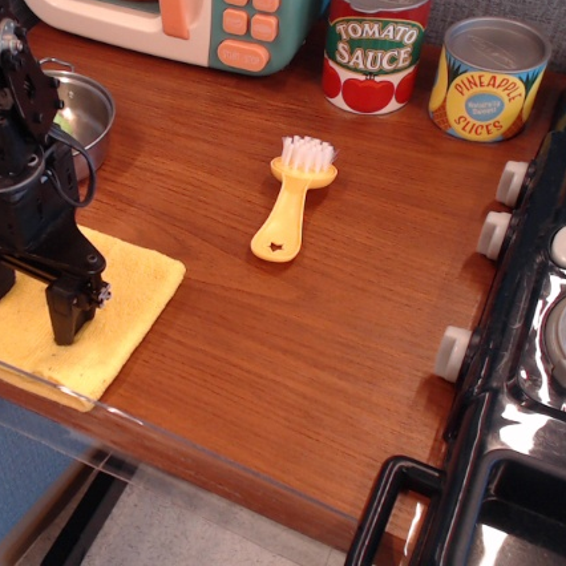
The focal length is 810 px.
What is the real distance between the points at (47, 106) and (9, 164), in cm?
3.1
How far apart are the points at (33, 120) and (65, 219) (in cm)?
6.9
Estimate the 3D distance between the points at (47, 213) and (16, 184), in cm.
3.8
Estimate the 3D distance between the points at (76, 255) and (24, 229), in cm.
2.8
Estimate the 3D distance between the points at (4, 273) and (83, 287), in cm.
7.5
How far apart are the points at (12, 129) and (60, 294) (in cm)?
8.8
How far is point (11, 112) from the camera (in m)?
0.347
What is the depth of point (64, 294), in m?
0.394
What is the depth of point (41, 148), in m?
0.380
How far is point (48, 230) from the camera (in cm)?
40.2
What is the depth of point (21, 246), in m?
0.392
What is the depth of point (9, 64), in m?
0.321
